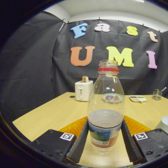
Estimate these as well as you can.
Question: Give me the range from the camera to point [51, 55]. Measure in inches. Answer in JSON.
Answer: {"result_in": 34.8}

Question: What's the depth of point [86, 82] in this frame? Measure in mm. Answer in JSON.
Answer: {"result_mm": 600}

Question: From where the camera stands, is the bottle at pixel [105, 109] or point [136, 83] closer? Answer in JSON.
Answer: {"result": "bottle at pixel [105, 109]"}

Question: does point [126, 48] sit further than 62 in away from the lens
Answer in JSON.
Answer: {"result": false}

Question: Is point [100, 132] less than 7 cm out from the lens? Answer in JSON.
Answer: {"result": false}

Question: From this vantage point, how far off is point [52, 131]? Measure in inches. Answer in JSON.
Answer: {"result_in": 2.9}

